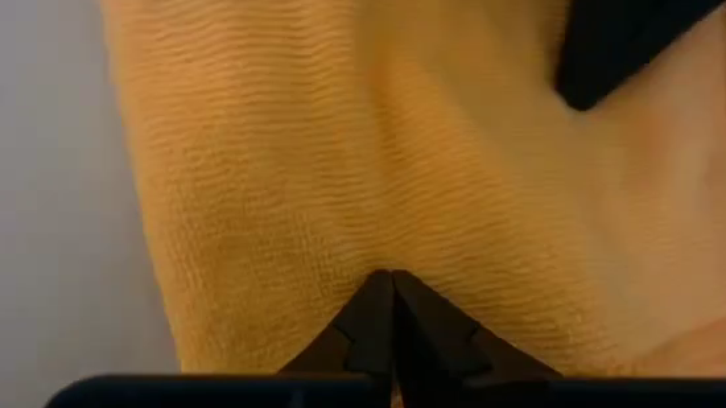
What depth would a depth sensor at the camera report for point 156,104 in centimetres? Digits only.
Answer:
9.5
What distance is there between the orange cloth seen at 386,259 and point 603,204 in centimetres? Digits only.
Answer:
6.5
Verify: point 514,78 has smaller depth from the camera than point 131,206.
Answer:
nope
